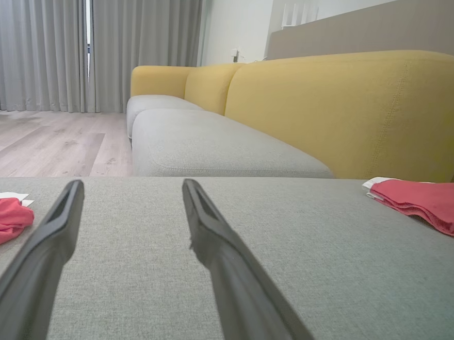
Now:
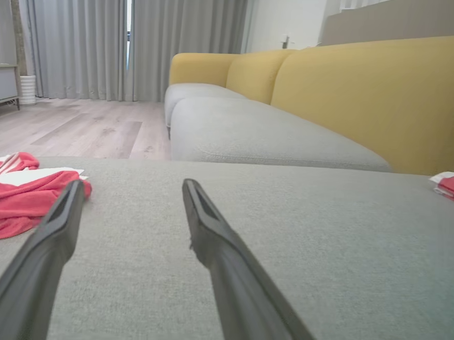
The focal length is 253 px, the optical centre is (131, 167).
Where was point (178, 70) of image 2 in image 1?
[138, 82]
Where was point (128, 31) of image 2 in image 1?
[88, 44]
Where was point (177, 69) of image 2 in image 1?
[137, 81]
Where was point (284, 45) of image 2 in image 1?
[235, 58]
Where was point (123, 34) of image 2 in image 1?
[83, 47]
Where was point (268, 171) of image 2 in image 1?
[217, 185]
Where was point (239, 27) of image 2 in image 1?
[194, 41]
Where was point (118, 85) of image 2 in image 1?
[80, 96]
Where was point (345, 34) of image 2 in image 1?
[287, 49]
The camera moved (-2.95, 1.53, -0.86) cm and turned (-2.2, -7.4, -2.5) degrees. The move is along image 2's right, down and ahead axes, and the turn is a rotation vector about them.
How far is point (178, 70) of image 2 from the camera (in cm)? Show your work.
Match in image 1: (138, 82)
Lens distortion: small
With the camera's turn undone = (138, 82) rotated by (2.2, 7.4, 2.5) degrees = (175, 71)
Disparity in x = 175 - 178 = -3 px, too small to triangulate
Estimated depth ≈ 281.5 cm
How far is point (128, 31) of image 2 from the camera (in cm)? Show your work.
Match in image 1: (88, 44)
Lens distortion: small
With the camera's turn undone = (88, 44) rotated by (2.2, 7.4, 2.5) degrees = (126, 32)
Disparity in x = 126 - 128 = -2 px, too small to triangulate
Estimated depth ≈ 353.6 cm
